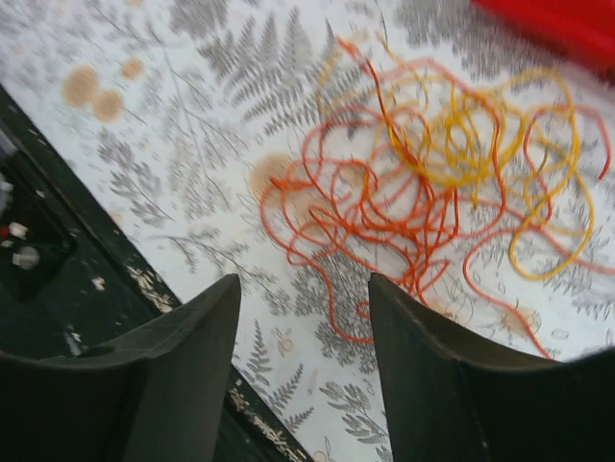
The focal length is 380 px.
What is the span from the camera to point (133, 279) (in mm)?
297

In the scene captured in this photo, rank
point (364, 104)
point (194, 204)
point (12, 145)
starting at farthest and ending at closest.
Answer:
point (12, 145) > point (194, 204) > point (364, 104)

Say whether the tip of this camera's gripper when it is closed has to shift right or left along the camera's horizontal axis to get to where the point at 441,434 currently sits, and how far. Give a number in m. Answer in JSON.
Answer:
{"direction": "right", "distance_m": 0.027}

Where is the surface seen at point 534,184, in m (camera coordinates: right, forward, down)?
(0.141, 0.232, -0.032)

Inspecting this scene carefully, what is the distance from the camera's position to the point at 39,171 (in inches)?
13.33

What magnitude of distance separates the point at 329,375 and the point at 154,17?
332 millimetres

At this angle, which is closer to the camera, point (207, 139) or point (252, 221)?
point (252, 221)

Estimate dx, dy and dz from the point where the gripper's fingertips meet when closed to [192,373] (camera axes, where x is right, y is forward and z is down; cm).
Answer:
(-2.6, -6.0, 1.4)

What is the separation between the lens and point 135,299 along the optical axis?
11.58 inches

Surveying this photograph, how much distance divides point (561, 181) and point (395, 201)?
10.0cm

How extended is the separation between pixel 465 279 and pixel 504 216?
46 mm

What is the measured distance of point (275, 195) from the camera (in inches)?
10.81

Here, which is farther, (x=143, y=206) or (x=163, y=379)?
(x=143, y=206)

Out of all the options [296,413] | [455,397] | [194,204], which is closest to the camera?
[455,397]

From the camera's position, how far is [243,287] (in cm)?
26.9

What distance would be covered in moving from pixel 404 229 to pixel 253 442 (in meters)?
0.176

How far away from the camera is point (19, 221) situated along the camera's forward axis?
0.327 meters

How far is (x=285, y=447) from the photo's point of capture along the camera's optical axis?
248 mm

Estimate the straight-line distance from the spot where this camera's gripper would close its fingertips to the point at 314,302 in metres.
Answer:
0.109

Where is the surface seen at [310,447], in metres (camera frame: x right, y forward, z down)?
(0.002, 0.241, 0.136)

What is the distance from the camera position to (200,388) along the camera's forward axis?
95 millimetres

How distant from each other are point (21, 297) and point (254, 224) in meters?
0.219

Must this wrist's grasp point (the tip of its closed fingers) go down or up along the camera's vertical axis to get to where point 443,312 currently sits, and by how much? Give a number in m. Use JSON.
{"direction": "down", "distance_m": 0.029}

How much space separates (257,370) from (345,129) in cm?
17.9

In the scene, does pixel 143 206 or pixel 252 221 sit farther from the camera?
pixel 143 206

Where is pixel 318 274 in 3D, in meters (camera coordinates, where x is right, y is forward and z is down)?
(0.007, 0.257, 0.027)

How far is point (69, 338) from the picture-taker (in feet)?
0.989
